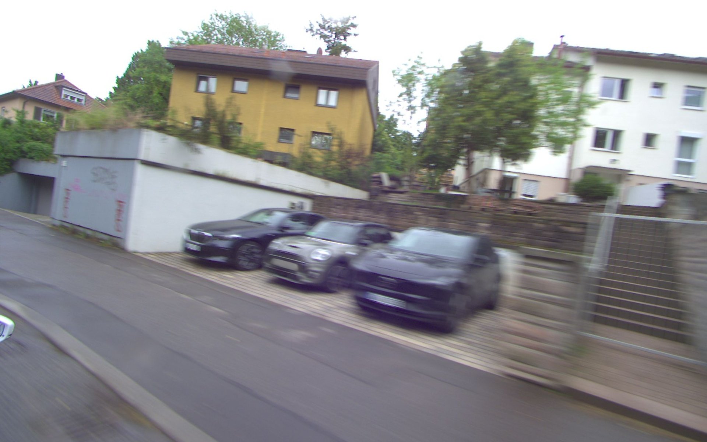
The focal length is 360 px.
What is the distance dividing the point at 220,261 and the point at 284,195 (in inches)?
201

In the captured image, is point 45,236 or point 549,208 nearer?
point 45,236

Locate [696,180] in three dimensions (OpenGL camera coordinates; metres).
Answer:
(18.90, 2.68, -20.14)

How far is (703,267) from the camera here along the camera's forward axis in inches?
231

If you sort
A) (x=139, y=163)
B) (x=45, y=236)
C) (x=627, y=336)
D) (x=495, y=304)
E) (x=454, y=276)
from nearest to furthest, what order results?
(x=454, y=276), (x=627, y=336), (x=495, y=304), (x=139, y=163), (x=45, y=236)

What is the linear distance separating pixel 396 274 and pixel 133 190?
7271 mm

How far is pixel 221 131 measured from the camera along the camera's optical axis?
1085 centimetres

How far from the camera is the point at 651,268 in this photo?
26.4ft

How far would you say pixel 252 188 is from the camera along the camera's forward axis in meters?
11.6

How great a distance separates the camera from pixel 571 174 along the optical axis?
21.6 metres

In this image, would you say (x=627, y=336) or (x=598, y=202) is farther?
(x=598, y=202)

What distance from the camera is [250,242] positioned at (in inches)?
331

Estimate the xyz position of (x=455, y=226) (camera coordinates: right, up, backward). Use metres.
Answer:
(2.94, 0.13, -10.66)

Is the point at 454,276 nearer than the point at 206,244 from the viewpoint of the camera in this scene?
Yes

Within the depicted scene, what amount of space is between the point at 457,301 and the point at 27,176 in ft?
80.0

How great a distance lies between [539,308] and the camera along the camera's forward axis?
12.6ft

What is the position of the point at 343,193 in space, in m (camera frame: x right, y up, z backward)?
(-0.53, 1.55, -15.86)

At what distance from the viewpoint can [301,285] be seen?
762 cm

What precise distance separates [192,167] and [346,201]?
16.9 feet

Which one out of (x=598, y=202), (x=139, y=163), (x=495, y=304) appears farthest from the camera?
(x=598, y=202)

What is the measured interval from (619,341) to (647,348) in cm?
31

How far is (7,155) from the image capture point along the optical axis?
1830 centimetres

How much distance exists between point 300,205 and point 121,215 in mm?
5700
